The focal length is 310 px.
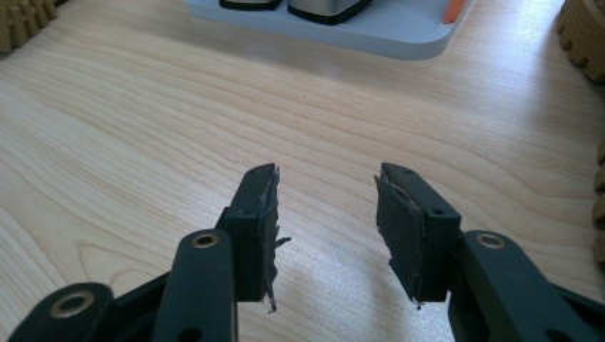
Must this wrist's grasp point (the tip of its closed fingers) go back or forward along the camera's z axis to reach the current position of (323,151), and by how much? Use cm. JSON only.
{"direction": "forward", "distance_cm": 5.4}

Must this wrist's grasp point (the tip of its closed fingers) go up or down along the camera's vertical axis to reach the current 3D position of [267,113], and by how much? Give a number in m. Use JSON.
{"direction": "up", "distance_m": 0.042}

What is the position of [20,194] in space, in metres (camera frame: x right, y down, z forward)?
(-0.159, 0.014, 0.175)

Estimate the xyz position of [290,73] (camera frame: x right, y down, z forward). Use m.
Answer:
(-0.008, -0.067, 0.213)

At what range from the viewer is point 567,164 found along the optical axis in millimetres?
142

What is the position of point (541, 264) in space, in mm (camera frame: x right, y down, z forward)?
(91, 36, 117)

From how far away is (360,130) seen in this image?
17.2cm

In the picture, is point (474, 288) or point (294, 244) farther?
point (294, 244)

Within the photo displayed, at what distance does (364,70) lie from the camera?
204 mm

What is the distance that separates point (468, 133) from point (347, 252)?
0.302 feet

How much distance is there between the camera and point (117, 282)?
13.3 cm

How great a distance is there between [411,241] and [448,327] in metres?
0.055

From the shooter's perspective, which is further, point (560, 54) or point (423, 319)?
point (560, 54)

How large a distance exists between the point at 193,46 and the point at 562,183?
25.9 cm

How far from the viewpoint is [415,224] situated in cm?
7.4

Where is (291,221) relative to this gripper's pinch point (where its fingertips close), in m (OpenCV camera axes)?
(-0.013, 0.017, 0.030)

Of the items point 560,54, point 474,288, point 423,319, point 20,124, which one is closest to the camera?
point 474,288

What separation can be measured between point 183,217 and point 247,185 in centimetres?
7.9

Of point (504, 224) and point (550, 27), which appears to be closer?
point (504, 224)

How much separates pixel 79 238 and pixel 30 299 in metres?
0.030

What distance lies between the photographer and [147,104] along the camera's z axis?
0.212m

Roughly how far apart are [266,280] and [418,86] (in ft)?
0.516

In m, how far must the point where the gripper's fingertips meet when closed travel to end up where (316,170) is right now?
0.047

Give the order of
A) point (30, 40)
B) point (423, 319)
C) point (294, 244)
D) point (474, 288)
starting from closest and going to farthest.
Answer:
point (474, 288) → point (423, 319) → point (294, 244) → point (30, 40)

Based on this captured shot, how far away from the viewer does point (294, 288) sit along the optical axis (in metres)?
0.124

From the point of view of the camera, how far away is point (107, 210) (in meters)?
0.159

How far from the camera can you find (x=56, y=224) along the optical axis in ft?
0.519
